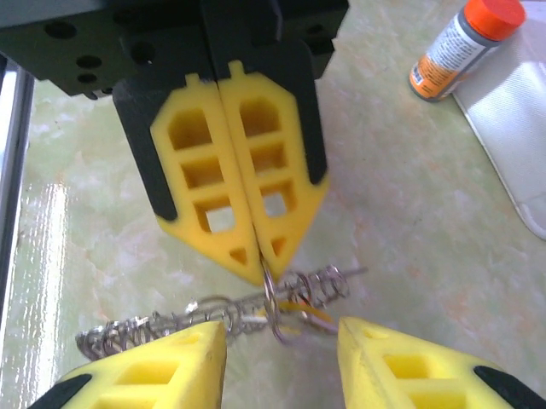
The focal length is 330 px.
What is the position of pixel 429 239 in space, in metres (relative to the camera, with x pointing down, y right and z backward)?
(0.033, 0.147, -0.315)

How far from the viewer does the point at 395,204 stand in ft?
1.06

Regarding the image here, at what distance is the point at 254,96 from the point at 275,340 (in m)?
0.21

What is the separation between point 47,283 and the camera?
0.23 meters

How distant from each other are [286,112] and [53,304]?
0.22 meters

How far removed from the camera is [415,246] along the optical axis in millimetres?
309

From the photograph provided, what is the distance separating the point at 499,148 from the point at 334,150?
0.616ft

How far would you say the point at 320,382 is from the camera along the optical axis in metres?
0.24

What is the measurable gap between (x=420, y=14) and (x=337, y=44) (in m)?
0.16

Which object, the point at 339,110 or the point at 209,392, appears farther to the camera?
the point at 339,110

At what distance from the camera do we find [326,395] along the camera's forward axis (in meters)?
0.24

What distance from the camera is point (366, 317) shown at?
272 mm

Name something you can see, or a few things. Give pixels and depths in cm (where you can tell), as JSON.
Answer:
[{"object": "bottle", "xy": [461, 47], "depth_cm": 32.3}, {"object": "keyring", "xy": [270, 298]}, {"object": "brassy key", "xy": [306, 308]}, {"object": "tabletop", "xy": [409, 221], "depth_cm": 31.8}]

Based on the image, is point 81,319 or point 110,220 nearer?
point 81,319

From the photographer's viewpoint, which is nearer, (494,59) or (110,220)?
(110,220)

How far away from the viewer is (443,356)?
0.07m

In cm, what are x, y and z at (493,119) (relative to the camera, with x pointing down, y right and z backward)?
(-9.3, 23.8, -35.8)

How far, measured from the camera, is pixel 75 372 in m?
0.07
